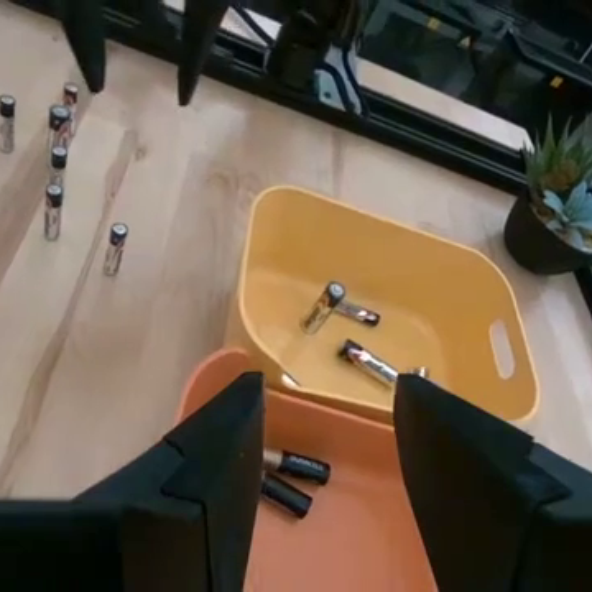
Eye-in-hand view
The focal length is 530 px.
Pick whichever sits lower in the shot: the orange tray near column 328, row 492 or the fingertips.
the orange tray near column 328, row 492
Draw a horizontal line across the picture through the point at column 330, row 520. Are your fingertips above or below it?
above
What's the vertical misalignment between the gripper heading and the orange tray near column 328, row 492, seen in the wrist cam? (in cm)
17 down
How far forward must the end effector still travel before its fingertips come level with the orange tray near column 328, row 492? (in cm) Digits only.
16
